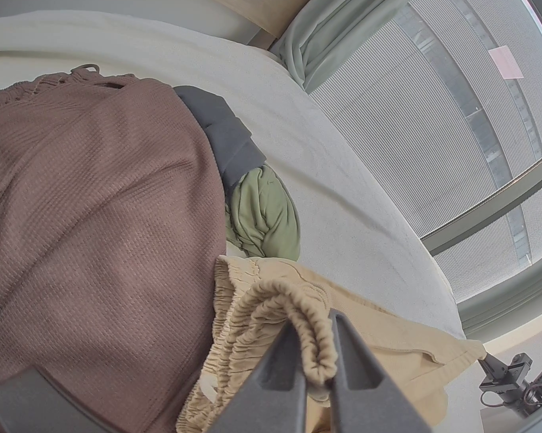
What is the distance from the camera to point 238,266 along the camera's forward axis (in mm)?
154

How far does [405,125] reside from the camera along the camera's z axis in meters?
0.938

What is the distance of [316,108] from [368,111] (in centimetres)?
36.3

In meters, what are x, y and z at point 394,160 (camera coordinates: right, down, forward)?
(0.737, -0.338, 1.062)

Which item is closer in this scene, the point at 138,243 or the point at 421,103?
the point at 138,243

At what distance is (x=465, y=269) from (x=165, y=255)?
1.815 metres

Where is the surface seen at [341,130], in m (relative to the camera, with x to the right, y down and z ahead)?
(0.407, -0.518, 1.115)

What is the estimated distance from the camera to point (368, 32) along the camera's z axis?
0.667 metres

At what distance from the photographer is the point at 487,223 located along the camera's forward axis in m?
0.868

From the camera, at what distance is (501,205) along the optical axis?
788 mm

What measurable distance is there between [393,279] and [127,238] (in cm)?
53.8

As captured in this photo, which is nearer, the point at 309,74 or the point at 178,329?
the point at 178,329

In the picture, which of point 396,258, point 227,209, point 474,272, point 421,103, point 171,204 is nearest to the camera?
point 171,204

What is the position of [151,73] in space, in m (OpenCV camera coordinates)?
(-0.182, -0.199, 0.242)

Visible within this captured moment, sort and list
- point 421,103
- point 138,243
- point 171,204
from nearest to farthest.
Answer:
1. point 138,243
2. point 171,204
3. point 421,103

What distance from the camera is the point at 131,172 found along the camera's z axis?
12.3 cm

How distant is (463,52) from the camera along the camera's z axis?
1.908 ft

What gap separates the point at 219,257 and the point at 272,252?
0.241 feet

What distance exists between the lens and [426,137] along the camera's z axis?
2.989 feet

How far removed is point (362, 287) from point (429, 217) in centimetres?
120.0

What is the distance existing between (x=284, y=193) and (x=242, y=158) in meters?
0.070

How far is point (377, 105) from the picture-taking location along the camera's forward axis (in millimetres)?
954

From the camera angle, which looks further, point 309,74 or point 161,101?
point 309,74
